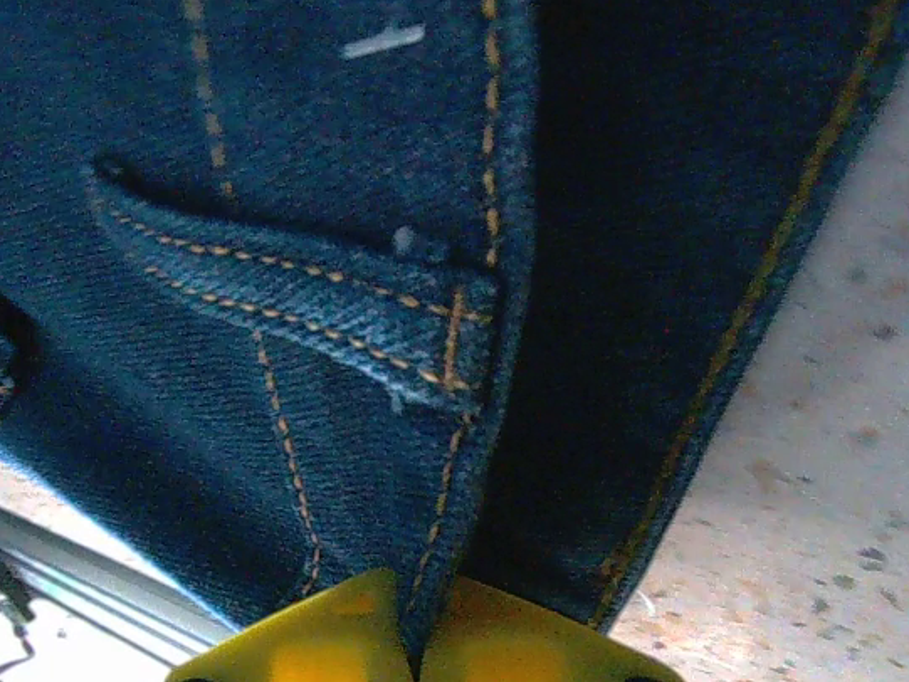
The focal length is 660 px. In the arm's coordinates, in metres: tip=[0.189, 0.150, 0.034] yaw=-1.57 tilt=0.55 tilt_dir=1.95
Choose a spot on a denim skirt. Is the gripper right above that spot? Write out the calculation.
Denim skirt: pixel (323, 205)
Spot straight below the gripper: (472, 520)
Gap right in the picture ≈ -0.026 m
Gap up in the picture ≈ 0.047 m
Picture right, in the arm's axes = (cos(yaw), sin(yaw)) = (cos(-1.57), sin(-1.57)) = (0.001, -1.000)
Picture up, in the arm's axes = (-sin(yaw), cos(yaw)) = (1.000, 0.001)
Move = gap right * picture right + gap up * picture up = -0.026 * (0.001, -1.000) + 0.047 * (1.000, 0.001) = (0.047, 0.026) m
Goal = tip + move = (0.189, 0.150) + (0.047, 0.026) = (0.236, 0.176) m
Distance to move = sqrt(0.047^2 + 0.026^2) = 0.054 m
Lined up (within 0.02 m)? 0.054 >= 0.02, so no
